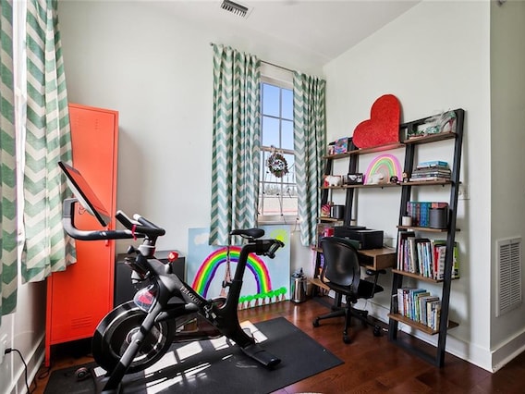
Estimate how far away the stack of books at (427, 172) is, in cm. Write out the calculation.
Edges: (411, 172), (451, 172)
Actual size ≈ 33.5 cm
Size in the image = 451 - 411 = 40 px
Focal length ≈ 260 px
Depth = focal length · actual size / size in the image = 260 · 33.5 / 40 = 217.8 cm
